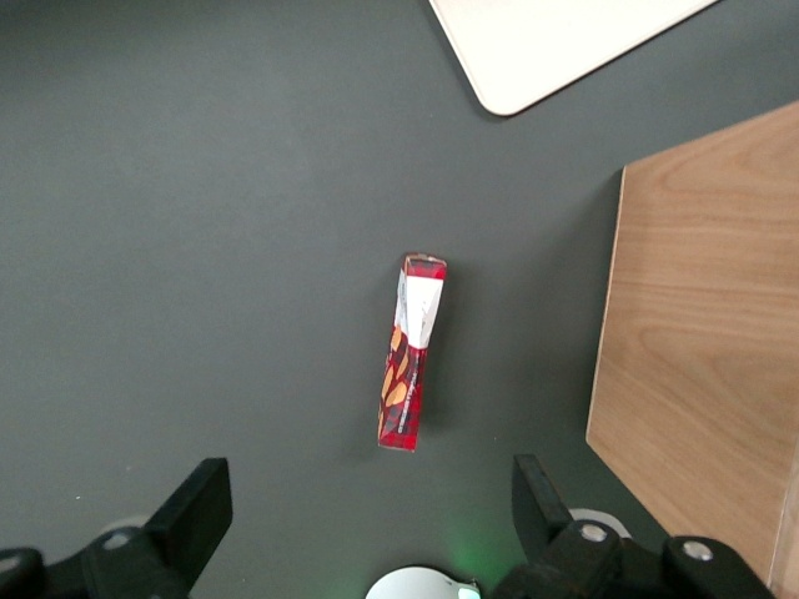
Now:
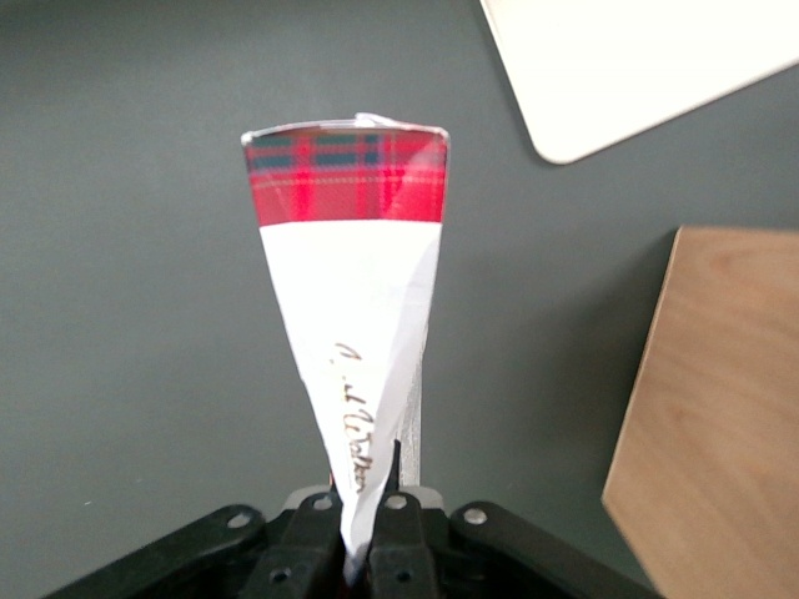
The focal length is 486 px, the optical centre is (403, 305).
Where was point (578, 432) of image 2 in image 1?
[555, 375]
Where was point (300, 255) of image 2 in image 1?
moved
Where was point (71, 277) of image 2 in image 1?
[52, 268]
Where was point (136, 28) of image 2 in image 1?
[101, 25]
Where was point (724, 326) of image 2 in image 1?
[668, 237]
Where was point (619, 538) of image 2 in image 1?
[608, 480]
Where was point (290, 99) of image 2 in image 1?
[250, 79]
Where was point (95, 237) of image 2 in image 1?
[73, 227]
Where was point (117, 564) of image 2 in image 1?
on the gripper
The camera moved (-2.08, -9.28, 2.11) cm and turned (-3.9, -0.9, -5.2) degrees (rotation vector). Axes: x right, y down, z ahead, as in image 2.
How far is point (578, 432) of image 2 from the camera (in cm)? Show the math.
Same point in image 1: (555, 375)
Lens distortion: small
Corrected for the turn = (555, 375) rotated by (3.9, 0.9, 5.2) degrees = (557, 356)
Parallax in y = 356 - 432 = -76 px
Pixels from centre = 356 - 305 = 51 px
Depth = (focal length · move down - pixels from centre · move ahead) / parallax = (486 · (-9.28) - 51 · 2.11) / (-76) = (-4510.08 - 107.61) / (-76) = -4617.69 / (-76) = 60.8 cm
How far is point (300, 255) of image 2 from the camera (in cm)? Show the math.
Same point in image 1: it moved, so can't triangulate
Depth by eye ≈ 10.8 cm
